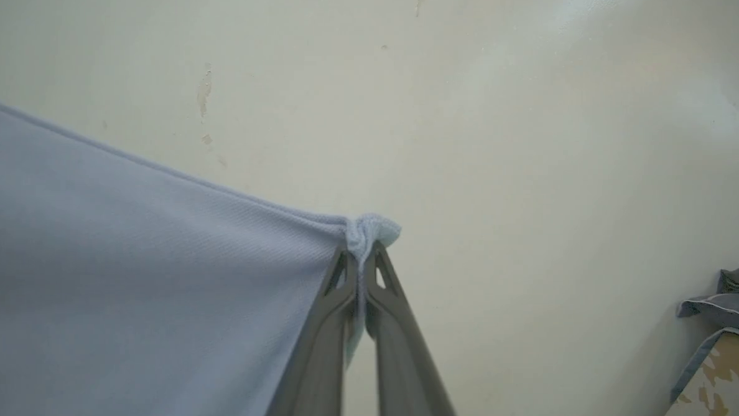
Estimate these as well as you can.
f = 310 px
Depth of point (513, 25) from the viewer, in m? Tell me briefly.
The estimated depth of point (513, 25) from the camera is 0.520 meters.

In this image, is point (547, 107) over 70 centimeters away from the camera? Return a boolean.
false

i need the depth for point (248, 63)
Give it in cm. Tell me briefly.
Point (248, 63) is at a depth of 52.4 centimeters.

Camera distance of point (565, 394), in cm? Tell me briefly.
The distance between the lens and point (565, 394) is 60.4 centimeters.

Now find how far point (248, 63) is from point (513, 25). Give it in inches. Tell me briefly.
The actual distance between point (513, 25) and point (248, 63) is close to 18.1 inches.

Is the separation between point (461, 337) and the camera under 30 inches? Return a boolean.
true

